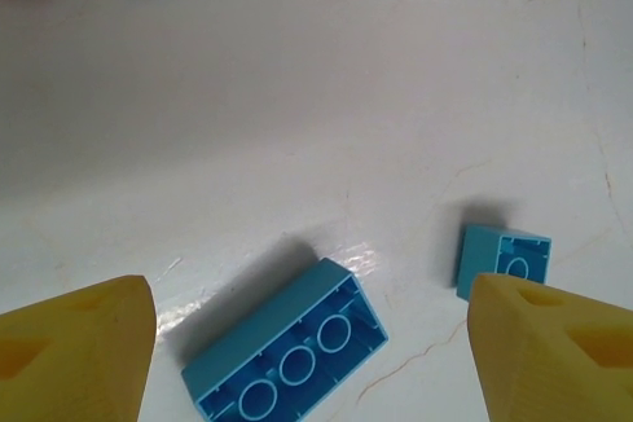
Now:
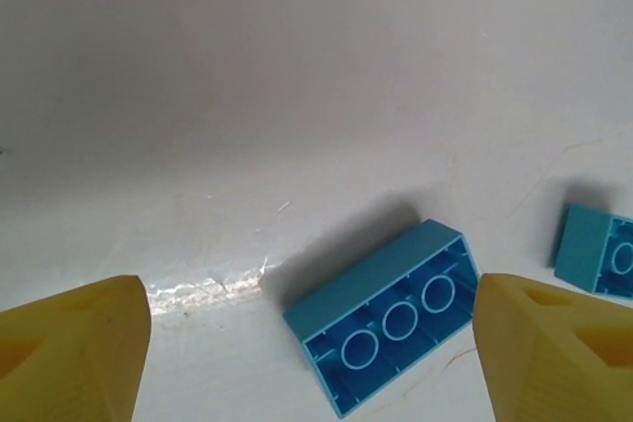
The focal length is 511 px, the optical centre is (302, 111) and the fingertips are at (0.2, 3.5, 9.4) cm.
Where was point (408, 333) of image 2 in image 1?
[307, 377]
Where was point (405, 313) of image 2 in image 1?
[302, 357]
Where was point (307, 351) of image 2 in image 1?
[202, 411]
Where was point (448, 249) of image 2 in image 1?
[340, 288]
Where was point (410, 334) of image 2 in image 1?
[309, 377]
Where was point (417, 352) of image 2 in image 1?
[318, 394]
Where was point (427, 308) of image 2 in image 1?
[324, 349]
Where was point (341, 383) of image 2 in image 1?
out of view
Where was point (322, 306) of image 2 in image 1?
[219, 359]
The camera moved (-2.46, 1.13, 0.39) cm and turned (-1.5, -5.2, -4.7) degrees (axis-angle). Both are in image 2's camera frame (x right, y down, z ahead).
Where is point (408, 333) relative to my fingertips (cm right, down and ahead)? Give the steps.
Same point in image 1: (307, 377)
Lens distortion: small
Corrected for the turn = (307, 377) rotated by (1.5, 5.2, 4.7) degrees = (332, 362)
Parallax in x = 332 - 408 = -76 px
Pixels from centre = 332 - 302 = 30 px
Depth = (focal length * move right - pixels from centre * move ahead) / parallax = (511 * (-2.46) - 30 * 0.39) / (-76) = (-1257.06 - 11.7) / (-76) = -1268.76 / (-76) = 16.7 cm
Right of the camera = (x - centre x) * depth / focal length = (408 - 302) * 16.7 / 511 = 3.5 cm
Down from the camera = (y - centre y) * depth / focal length = (333 - 111) * 16.7 / 511 = 7.3 cm
From the fingertips = (right, down, depth) - fingertips = (3.5, 7.3, 16.7) - (0.2, 3.5, 9.4) = (3.3, 3.8, 7.3) cm
Between the fingers? no
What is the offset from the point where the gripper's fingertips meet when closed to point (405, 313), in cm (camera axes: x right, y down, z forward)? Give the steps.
Same point in image 1: (302, 357)
Lens distortion: small
Corrected for the turn = (302, 357) rotated by (1.5, 5.2, 4.7) degrees = (329, 342)
Parallax in x = 329 - 405 = -76 px
Pixels from centre = 329 - 302 = 27 px
Depth = (focal length * move right - pixels from centre * move ahead) / parallax = (511 * (-2.46) - 27 * 0.39) / (-76) = (-1257.06 - 10.53) / (-76) = -1267.59 / (-76) = 16.7 cm
Right of the camera = (x - centre x) * depth / focal length = (405 - 302) * 16.7 / 511 = 3.4 cm
Down from the camera = (y - centre y) * depth / focal length = (313 - 111) * 16.7 / 511 = 6.6 cm
From the fingertips = (right, down, depth) - fingertips = (3.4, 6.6, 16.7) - (0.2, 3.5, 9.4) = (3.2, 3.1, 7.3) cm
Between the fingers? no
